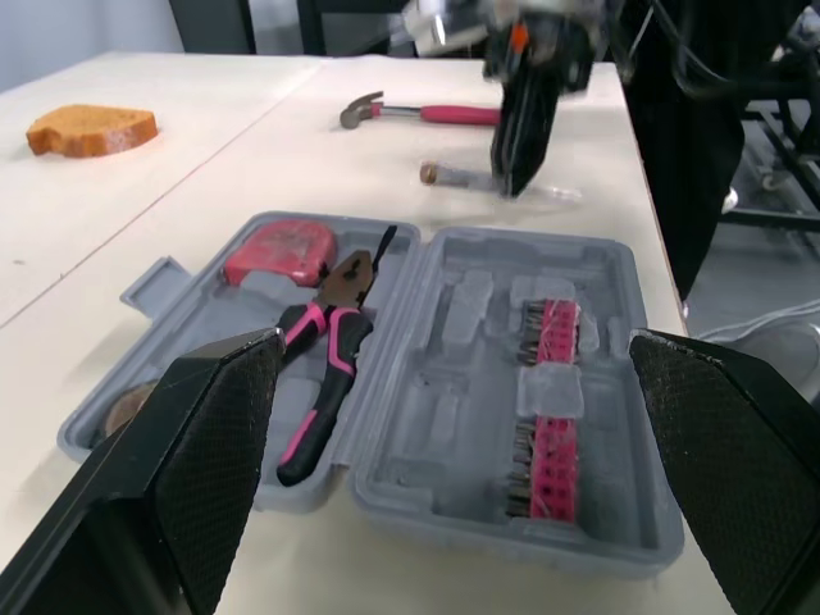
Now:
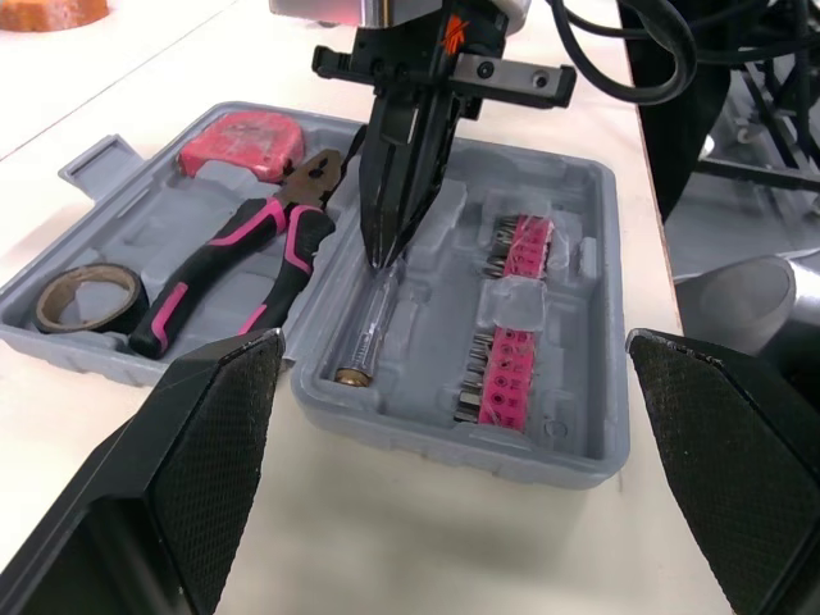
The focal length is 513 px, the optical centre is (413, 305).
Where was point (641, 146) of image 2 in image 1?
[653, 220]
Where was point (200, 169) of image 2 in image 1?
[243, 280]
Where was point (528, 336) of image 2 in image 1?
[569, 423]
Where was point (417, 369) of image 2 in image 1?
[464, 464]
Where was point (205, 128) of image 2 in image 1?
[245, 240]
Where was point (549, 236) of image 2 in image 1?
[576, 319]
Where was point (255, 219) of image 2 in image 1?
[298, 326]
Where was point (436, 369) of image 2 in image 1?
[482, 463]
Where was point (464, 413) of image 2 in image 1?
[515, 507]
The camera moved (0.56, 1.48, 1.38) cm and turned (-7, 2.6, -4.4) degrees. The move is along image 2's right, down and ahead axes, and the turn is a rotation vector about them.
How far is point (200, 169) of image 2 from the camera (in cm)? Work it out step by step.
In image 1: (243, 280)
Lens distortion: small
Corrected for the turn = (243, 280) rotated by (7, -2.6, 4.4) degrees = (219, 201)
Shift in y = 201 - 169 = 32 px
Pixels from centre = 201 - 305 = -104 px
Depth = (focal length · move down - pixels from centre · move ahead) / shift = (513 · 1.48 - (-104) · 1.38) / 32 = (759.24 - (-143.52)) / 32 = 902.76 / 32 = 28.2 cm
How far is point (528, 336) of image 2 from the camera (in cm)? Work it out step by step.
In image 1: (569, 423)
Lens distortion: small
Corrected for the turn = (569, 423) rotated by (7, -2.6, 4.4) degrees = (534, 368)
Shift in y = 368 - 336 = 32 px
Pixels from centre = 368 - 305 = 63 px
Depth = (focal length · move down - pixels from centre · move ahead) / shift = (513 · 1.48 - 63 · 1.38) / 32 = (759.24 - 86.94) / 32 = 672.3 / 32 = 21.0 cm
